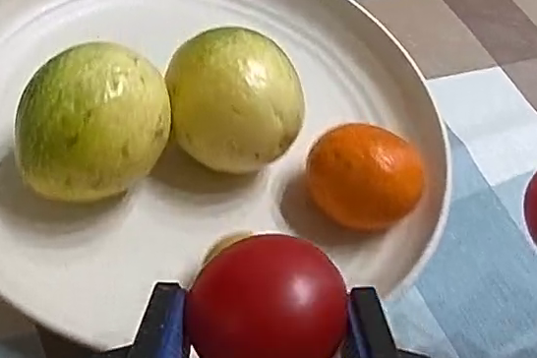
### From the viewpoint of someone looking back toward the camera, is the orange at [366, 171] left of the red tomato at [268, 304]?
yes

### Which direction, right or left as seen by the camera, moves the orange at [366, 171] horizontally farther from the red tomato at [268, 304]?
right

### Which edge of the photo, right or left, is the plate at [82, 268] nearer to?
left

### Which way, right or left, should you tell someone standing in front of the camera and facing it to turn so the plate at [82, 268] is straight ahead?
right

